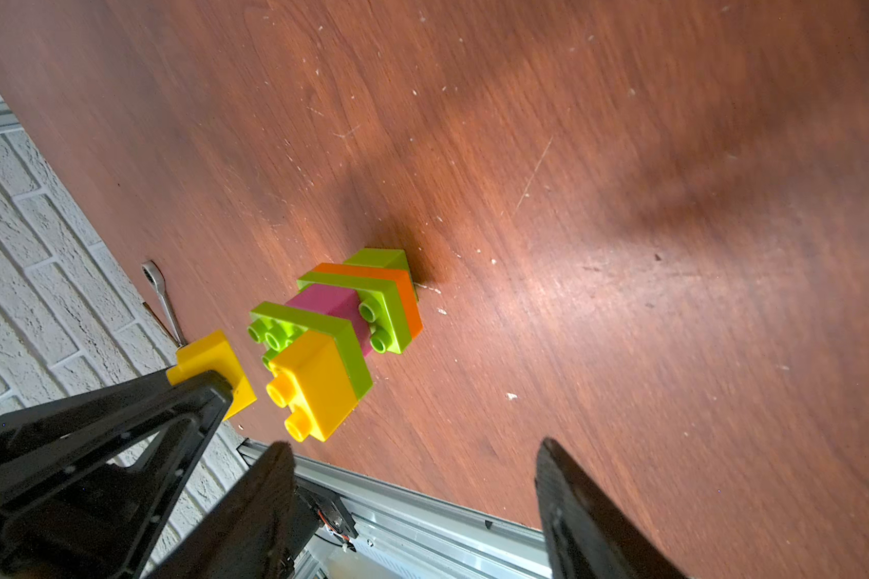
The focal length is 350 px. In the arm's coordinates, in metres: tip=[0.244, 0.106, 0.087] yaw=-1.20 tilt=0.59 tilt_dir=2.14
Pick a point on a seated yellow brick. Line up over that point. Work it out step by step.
Seated yellow brick: at (312, 385)
Where the gripper would land: (520, 300)
Gap right in the image ≈ -0.047 m
Gap up in the image ≈ -0.006 m
Image right, in the arm's axes = (cos(yaw), sin(yaw)) = (cos(-1.20), sin(-1.20)) = (0.362, -0.932)
Image up, in the arm's axes = (-sin(yaw), cos(yaw)) = (0.932, 0.362)
Move = gap right × image right + gap up × image up = -0.047 × (0.362, -0.932) + (-0.006) × (0.932, 0.362) = (-0.023, 0.042) m
Target = tip + move = (0.244, 0.106) + (-0.023, 0.042) = (0.221, 0.148) m
Length of the move = √((-0.023)² + 0.042²) = 0.048 m
Lined up before moving (within 0.02 m)? 0.048 ≥ 0.02, so no
